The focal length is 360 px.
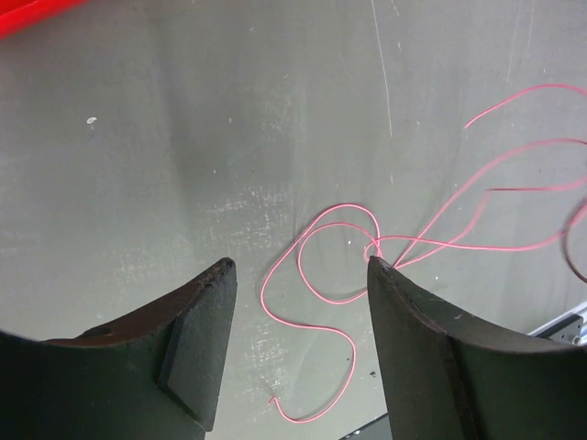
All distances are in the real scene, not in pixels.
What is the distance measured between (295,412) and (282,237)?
0.498 feet

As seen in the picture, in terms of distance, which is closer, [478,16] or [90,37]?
[90,37]

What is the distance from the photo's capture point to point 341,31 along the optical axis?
0.658ft

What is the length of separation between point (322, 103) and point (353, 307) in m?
0.153

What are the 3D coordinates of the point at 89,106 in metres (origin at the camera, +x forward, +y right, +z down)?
(0.154, -0.091, -0.050)

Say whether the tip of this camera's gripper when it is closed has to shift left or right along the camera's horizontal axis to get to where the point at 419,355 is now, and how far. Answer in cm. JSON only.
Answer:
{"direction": "right", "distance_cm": 2.7}

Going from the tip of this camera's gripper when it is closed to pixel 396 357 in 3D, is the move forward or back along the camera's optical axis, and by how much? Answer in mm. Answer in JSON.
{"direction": "back", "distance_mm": 47}

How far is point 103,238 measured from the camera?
0.173 meters

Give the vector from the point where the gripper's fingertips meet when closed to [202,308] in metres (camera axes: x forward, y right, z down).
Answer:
(-0.049, -0.028, 0.005)

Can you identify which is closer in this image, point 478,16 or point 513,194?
point 478,16

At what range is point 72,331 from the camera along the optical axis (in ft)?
0.589

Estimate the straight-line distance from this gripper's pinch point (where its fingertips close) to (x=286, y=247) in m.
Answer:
0.078

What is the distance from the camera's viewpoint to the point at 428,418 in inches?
3.04

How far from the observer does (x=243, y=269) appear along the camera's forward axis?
0.711 ft

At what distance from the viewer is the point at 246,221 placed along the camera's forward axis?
0.682 feet

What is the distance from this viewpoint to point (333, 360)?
0.925 feet

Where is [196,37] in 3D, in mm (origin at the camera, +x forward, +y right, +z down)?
(166, -47, -86)

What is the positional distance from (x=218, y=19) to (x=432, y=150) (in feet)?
0.567

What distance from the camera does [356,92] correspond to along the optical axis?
0.217 meters

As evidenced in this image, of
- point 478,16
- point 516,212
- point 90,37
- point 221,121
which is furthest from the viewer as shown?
point 516,212

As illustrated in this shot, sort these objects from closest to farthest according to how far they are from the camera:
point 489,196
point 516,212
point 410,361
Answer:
point 410,361 → point 489,196 → point 516,212

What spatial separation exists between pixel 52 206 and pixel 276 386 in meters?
0.188

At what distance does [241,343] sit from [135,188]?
12.1 cm

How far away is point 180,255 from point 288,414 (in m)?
0.165

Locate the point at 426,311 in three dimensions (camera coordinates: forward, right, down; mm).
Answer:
(88, 32, 22)

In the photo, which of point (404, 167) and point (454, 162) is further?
point (454, 162)

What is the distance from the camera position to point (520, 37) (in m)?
0.273
